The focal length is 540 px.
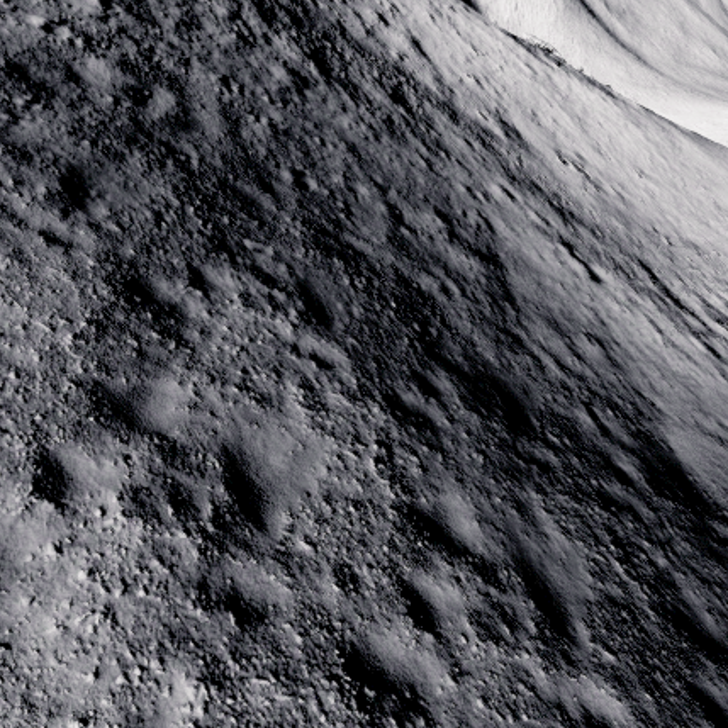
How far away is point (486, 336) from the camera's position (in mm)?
11903

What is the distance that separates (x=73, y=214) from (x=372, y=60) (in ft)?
59.4

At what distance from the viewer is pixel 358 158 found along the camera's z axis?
15654 millimetres

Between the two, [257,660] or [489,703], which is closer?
[257,660]

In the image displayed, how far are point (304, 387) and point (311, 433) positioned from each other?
0.86 metres

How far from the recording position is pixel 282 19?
66.6 feet

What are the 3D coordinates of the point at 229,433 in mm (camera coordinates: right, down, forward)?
(-1669, 885, 6732)

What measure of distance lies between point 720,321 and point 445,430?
1765 cm

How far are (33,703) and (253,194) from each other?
31.5ft

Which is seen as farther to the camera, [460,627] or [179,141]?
[179,141]

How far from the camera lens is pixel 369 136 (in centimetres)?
1725

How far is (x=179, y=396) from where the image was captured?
6842mm

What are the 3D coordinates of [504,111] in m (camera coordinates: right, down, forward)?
(6.86, -12.19, 27.32)

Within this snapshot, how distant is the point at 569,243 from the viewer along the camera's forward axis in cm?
2017

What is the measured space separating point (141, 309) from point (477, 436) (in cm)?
550

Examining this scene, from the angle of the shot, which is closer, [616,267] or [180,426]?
[180,426]

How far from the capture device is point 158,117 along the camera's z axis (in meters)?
11.7

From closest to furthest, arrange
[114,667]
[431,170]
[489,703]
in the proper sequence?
1. [114,667]
2. [489,703]
3. [431,170]

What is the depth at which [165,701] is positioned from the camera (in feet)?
14.2

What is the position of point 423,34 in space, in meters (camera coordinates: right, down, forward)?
(2.96, -16.24, 28.22)

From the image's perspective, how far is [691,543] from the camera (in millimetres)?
9225

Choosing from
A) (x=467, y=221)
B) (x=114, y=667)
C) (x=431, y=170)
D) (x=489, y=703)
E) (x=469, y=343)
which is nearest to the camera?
(x=114, y=667)

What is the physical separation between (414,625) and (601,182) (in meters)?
26.5
